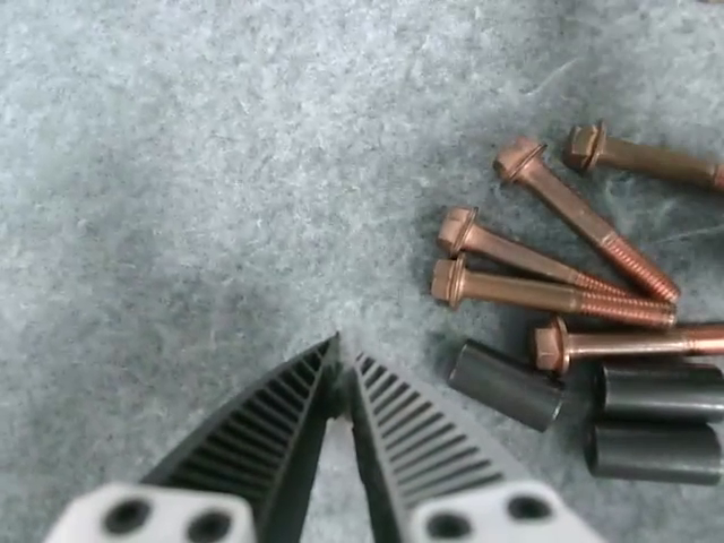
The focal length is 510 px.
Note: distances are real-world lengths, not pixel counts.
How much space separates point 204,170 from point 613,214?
0.532ft

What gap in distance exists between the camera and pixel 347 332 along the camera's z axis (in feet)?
0.627

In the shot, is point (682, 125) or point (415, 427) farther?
point (682, 125)

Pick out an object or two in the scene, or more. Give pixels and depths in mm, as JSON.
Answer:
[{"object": "copper-coloured bolts", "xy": [532, 292], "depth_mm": 170}]

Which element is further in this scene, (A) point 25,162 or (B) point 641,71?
(A) point 25,162

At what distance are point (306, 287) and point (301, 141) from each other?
0.062 metres

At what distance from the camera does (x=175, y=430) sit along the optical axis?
195 mm

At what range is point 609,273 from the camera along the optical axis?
0.178 metres

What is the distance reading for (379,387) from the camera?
110mm

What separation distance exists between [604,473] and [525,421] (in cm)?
2.7

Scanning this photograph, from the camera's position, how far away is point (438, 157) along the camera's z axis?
7.83 inches

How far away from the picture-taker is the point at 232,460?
0.088 m

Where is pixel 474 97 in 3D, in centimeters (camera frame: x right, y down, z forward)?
(4.4, -6.8, 20.1)

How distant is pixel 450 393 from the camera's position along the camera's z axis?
18.0 centimetres

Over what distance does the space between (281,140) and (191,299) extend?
0.075 metres

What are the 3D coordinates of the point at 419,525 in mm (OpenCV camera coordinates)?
(8, 35, 71)

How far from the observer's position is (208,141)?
22.0 centimetres

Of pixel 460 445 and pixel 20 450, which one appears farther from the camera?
pixel 20 450
